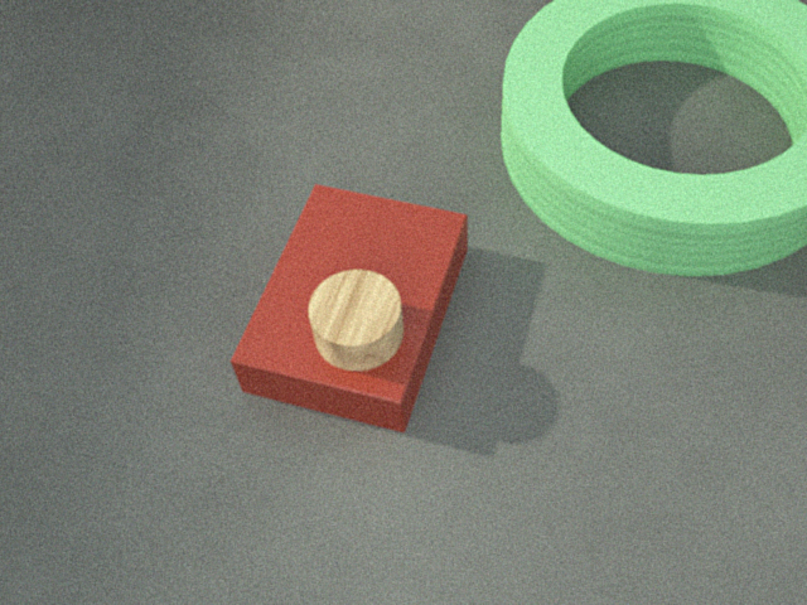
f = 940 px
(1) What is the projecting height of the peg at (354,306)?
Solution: 1.2 cm
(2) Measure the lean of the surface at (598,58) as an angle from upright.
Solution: 0 deg
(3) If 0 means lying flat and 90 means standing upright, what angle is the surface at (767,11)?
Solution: 0 deg
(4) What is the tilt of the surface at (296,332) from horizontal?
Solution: 0 deg
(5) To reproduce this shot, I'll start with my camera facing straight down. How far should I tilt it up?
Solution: 35 deg
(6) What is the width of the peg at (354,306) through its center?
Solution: 2.4 cm
